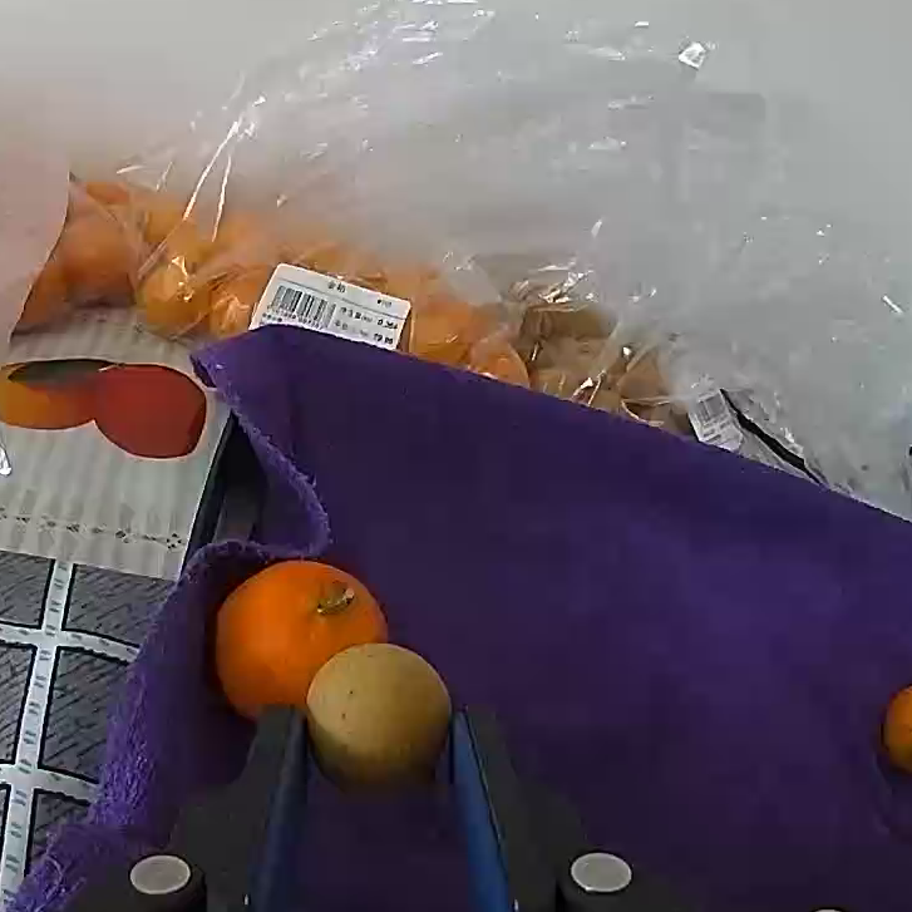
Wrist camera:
<question>If the two objects were slid sideways until they lined up along the camera's line of sight, which would be blocked from view, the yellow-brown round fruit located at (x=376, y=704) or the larger orange located at (x=294, y=614)?</question>
<answer>The larger orange.</answer>
<question>If you pull the purple towel located at (x=690, y=636) toward the centre of the photo, on which side of it are you, left or right?</question>
<answer>Left.</answer>
